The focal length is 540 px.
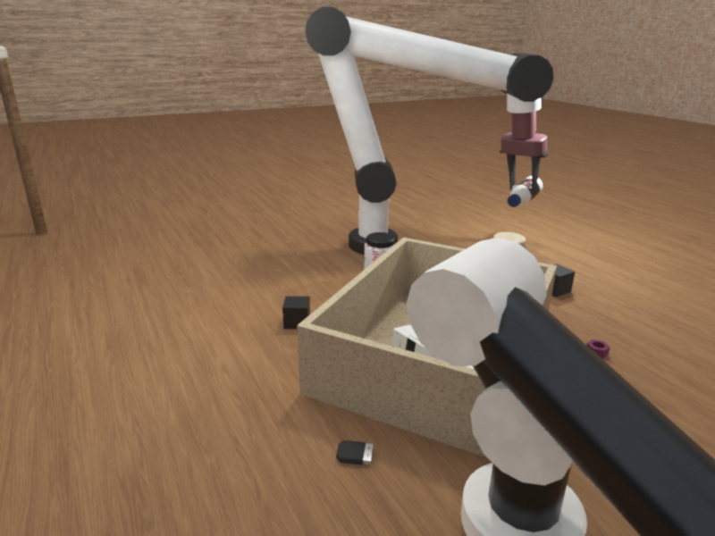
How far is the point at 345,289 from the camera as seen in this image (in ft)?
2.868

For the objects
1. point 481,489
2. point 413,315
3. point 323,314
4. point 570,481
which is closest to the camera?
point 413,315

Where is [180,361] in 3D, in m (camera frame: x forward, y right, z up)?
(0.893, -0.295, -0.155)

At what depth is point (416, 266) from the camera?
1.091 metres

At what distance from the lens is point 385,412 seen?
2.468ft

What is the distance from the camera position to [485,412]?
0.518 m

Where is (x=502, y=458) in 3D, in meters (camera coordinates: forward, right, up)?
(0.522, 0.141, -0.185)

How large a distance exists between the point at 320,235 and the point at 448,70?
0.530m

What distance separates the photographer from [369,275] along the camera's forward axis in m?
0.940

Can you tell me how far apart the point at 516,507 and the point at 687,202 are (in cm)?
158.3

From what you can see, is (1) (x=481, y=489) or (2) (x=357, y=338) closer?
(1) (x=481, y=489)

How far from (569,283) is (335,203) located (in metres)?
0.805

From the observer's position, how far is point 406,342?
33.92 inches

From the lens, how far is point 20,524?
59.9 cm

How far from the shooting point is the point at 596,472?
402 mm

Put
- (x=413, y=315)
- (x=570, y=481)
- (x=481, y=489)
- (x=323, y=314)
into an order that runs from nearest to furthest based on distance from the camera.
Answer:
(x=413, y=315) → (x=481, y=489) → (x=570, y=481) → (x=323, y=314)

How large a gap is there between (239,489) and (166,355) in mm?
336

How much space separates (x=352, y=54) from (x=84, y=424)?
88.2cm

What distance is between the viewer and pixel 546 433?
0.480 meters

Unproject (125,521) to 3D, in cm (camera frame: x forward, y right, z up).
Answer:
(60.5, -26.1, -28.5)

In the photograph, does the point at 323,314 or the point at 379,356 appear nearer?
the point at 379,356

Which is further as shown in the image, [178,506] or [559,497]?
[178,506]

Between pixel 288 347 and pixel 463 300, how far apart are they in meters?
0.503
